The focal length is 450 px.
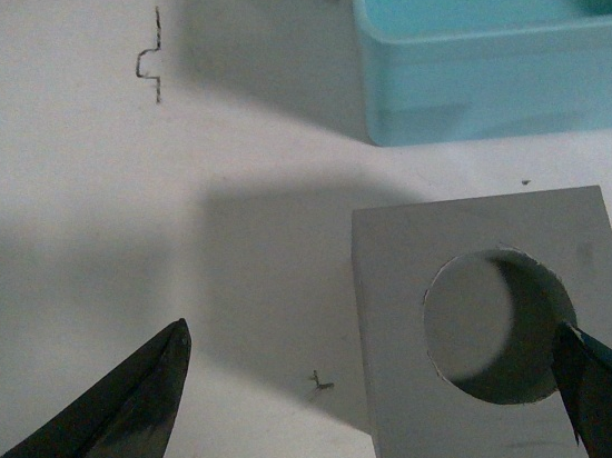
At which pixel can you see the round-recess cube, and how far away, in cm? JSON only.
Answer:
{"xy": [401, 292], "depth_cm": 14.8}

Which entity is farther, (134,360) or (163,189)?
(163,189)

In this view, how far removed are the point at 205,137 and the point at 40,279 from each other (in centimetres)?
12.1

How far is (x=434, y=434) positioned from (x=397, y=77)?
0.420 ft

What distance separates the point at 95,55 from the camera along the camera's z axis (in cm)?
28.7

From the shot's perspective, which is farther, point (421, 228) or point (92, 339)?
point (92, 339)

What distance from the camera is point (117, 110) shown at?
27.4cm

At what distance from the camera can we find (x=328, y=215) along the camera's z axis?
245 mm

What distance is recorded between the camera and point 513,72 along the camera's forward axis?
173 millimetres

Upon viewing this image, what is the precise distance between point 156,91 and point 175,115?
0.021 m

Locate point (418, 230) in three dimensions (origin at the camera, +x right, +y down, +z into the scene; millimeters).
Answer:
(39, 1, 154)

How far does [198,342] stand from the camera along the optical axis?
232mm

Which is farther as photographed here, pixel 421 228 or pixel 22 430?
pixel 22 430

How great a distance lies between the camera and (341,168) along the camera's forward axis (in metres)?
0.252

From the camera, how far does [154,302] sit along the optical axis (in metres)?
0.240

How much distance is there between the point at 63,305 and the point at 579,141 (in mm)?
299

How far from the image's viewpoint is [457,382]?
0.495 feet

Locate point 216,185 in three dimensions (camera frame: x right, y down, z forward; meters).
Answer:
(-0.051, -0.025, 0.256)
